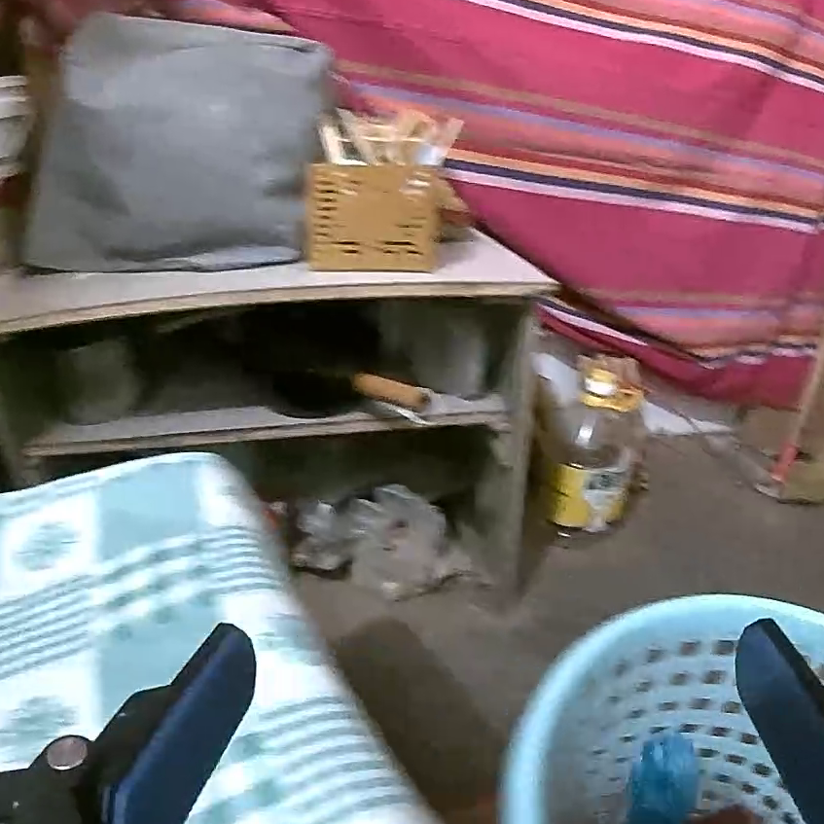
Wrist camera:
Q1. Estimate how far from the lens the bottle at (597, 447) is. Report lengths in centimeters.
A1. Roughly 107.3 centimeters from the viewpoint.

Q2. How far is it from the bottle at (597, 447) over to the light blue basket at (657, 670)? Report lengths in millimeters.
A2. Around 782 millimeters, point to point.

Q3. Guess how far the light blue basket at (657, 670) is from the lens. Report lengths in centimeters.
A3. 31.1 centimeters from the camera.

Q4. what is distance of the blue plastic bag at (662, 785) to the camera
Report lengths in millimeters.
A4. Estimated at 302 millimeters.

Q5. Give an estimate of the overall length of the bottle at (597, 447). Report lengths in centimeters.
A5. About 31.9 centimeters, I think.

